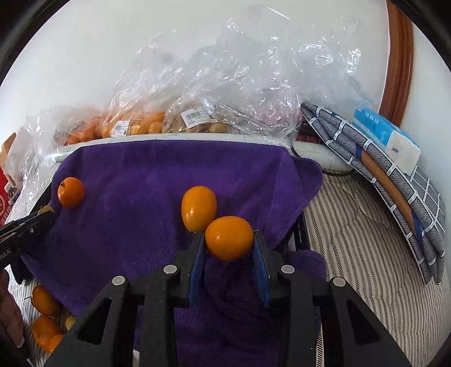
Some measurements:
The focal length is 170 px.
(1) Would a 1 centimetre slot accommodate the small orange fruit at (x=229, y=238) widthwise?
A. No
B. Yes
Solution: A
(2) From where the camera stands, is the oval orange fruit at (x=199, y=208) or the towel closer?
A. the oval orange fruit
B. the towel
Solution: A
